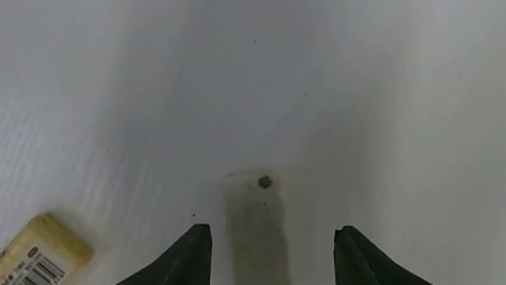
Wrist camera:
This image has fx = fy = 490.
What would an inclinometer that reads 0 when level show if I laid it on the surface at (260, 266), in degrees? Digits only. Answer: 2
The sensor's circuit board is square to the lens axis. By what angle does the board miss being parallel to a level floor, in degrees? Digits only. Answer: 3
